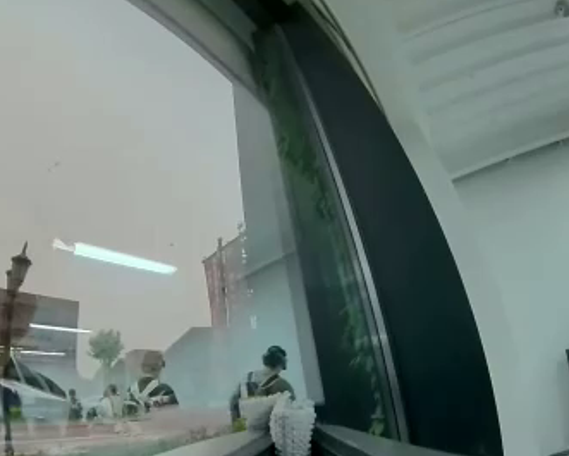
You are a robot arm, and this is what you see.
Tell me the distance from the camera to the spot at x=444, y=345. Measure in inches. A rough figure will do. 11 inches
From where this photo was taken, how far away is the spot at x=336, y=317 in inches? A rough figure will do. 15 inches
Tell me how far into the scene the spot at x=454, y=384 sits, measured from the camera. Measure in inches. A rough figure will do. 10 inches
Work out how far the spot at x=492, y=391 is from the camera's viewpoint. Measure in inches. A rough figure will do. 9 inches
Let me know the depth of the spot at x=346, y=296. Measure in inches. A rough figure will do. 15 inches
